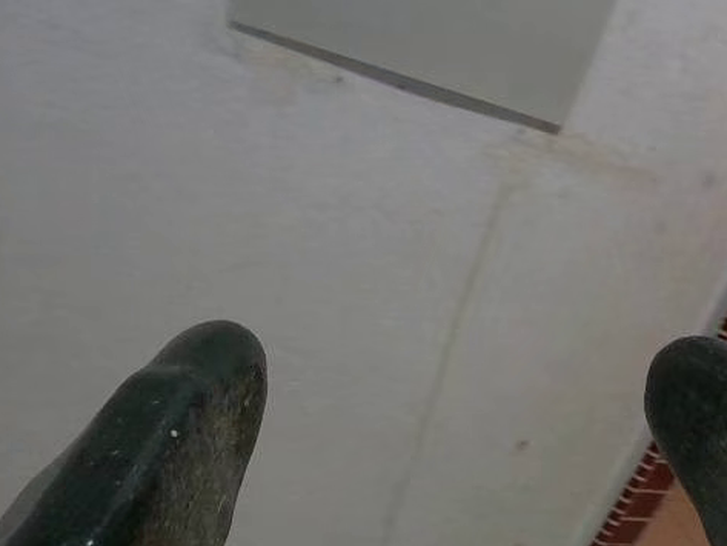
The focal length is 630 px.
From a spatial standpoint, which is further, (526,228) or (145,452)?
(526,228)

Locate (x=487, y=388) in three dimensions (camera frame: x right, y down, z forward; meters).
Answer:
(0.141, 0.131, 0.703)

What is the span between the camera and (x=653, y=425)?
0.099 metres

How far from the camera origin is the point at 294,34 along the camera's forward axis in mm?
516

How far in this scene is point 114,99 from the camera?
524 mm

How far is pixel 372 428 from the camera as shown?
2.318 ft

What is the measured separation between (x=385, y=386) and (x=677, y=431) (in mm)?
600

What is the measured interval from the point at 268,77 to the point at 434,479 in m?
0.496

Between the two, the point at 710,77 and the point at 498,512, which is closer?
the point at 710,77

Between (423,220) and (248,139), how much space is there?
175mm

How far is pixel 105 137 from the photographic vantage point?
1.760 ft

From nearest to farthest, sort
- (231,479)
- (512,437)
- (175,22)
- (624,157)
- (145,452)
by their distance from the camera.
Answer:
(145,452), (231,479), (175,22), (624,157), (512,437)

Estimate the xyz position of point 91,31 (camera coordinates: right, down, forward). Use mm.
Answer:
(-204, -181, 501)

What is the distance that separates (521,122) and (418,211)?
124mm

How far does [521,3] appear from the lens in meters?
0.522

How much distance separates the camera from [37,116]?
0.524 metres

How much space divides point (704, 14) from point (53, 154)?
22.43 inches

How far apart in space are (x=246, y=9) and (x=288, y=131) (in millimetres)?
98

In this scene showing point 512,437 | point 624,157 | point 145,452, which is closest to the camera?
point 145,452

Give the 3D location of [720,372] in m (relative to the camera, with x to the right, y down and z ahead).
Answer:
(0.050, 0.014, 0.084)

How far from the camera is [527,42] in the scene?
0.538m

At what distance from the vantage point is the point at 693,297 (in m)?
0.684

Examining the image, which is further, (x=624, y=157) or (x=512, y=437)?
(x=512, y=437)
